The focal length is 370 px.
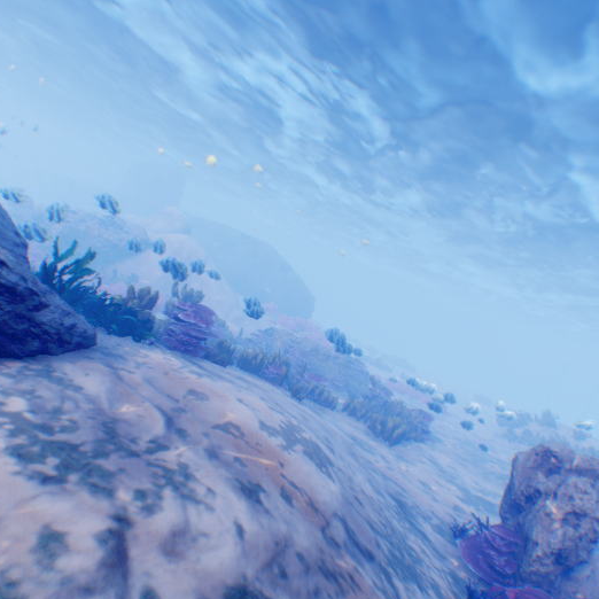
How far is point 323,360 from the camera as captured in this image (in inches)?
713

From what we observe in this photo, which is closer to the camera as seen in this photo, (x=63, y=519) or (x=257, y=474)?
(x=63, y=519)

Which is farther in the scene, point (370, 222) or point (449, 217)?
point (370, 222)

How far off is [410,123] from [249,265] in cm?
1820

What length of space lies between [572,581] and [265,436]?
6169 millimetres

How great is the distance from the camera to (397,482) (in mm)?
8769

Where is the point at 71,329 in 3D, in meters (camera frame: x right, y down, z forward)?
(-3.19, 0.43, 4.92)

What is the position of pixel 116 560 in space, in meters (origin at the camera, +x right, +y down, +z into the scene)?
(-1.12, 1.59, 2.08)

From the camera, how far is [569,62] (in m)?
11.8

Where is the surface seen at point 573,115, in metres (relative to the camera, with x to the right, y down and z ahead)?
(9.44, -6.34, 13.78)

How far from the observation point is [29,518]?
2074 mm

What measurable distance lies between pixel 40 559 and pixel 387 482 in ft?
25.2

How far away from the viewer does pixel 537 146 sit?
1621 centimetres

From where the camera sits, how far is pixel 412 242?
40.0m

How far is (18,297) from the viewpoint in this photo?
13.0ft

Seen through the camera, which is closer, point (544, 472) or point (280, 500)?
point (280, 500)

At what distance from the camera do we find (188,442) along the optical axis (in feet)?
11.9

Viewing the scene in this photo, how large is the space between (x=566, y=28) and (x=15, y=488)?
15.0 metres

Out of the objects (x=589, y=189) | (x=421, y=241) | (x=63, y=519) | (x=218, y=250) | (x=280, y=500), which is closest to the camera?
(x=63, y=519)

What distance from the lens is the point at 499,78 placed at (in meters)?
13.4

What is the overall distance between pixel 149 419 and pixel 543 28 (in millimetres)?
14038

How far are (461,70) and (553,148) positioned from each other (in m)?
5.50

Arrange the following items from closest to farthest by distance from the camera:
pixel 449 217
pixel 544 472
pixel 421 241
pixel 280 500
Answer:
pixel 280 500 → pixel 544 472 → pixel 449 217 → pixel 421 241
